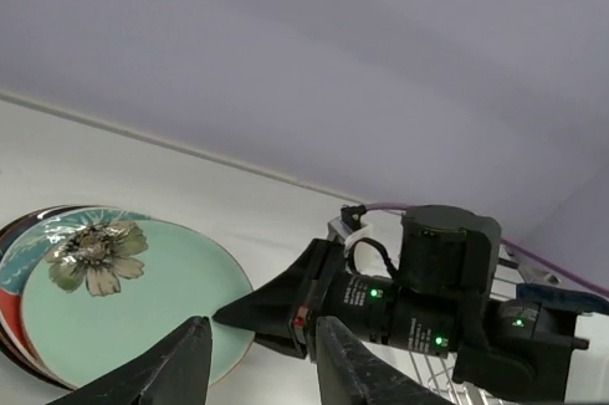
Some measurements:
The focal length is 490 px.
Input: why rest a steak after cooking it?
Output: Resting lets the juices settle back into the meat so fewer run out when it's cut.
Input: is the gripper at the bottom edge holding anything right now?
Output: No, its two black fingers are open with nothing between them.
Input: Relative to the hand, does the mint plate at pixel (129, 309) fall on the left or right?
Output: Left
Input: How far forward must the end effector still travel before its fingertips draw even with the mint plate at pixel (129, 309)?
Output: About 175 mm
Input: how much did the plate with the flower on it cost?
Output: Can't tell the price from a photo.
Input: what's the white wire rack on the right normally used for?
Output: Racks like that are normally used to hold or drain dishes and other kitchen items.
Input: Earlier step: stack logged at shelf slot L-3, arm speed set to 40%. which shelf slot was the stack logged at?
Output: Slot L-3
